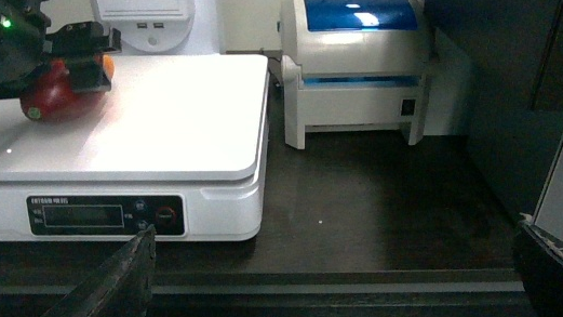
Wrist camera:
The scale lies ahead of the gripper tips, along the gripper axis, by 21.0 cm.
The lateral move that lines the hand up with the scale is 10.0 cm left.
